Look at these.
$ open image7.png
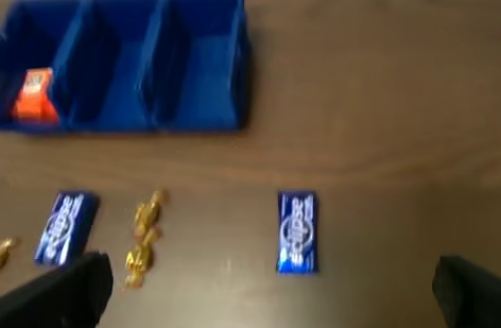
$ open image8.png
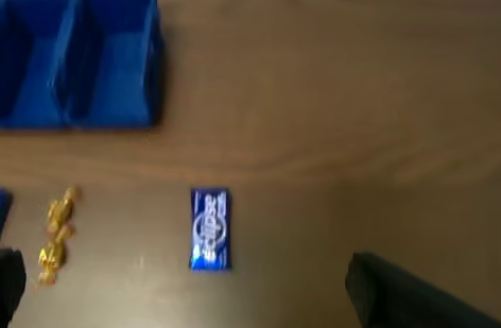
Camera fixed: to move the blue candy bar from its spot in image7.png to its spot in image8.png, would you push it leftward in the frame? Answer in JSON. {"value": "yes"}
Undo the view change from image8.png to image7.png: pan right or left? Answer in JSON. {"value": "right"}
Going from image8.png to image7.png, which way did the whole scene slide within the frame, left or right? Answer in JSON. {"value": "right"}
